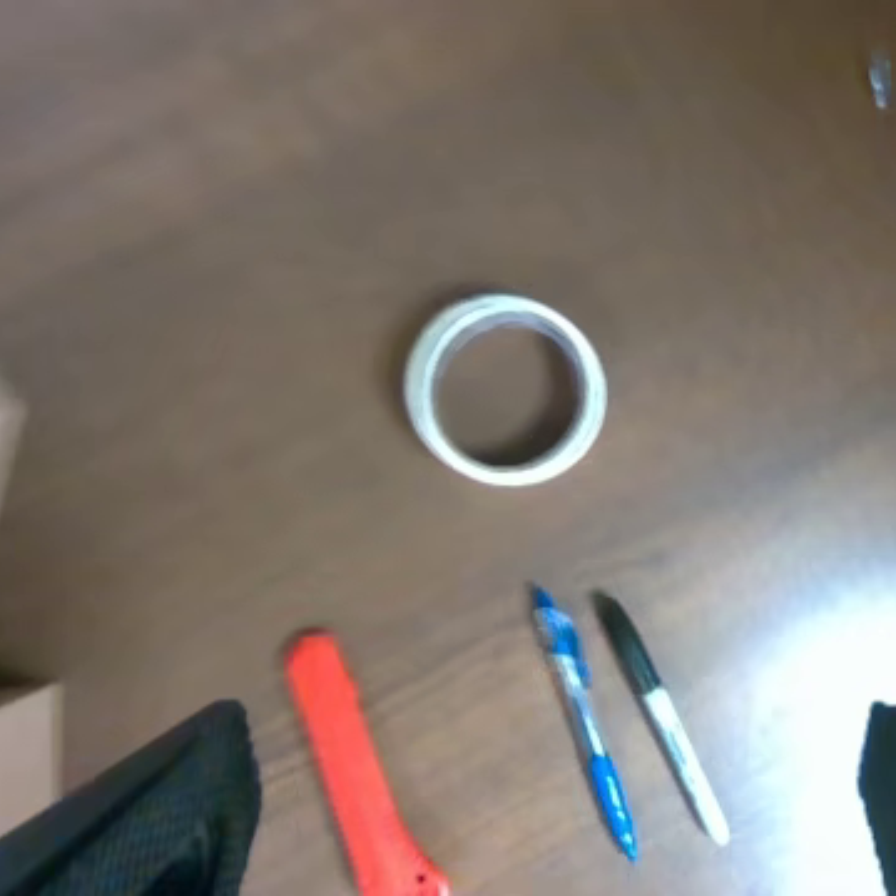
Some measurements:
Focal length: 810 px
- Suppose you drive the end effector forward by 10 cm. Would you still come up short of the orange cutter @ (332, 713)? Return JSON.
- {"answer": true}
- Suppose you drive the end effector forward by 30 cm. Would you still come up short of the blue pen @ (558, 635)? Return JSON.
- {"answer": false}
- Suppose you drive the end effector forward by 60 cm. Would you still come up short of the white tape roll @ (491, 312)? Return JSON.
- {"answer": false}
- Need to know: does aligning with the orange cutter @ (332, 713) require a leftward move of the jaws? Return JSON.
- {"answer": true}
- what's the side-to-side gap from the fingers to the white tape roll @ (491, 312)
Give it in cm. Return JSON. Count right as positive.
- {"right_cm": -3.9}
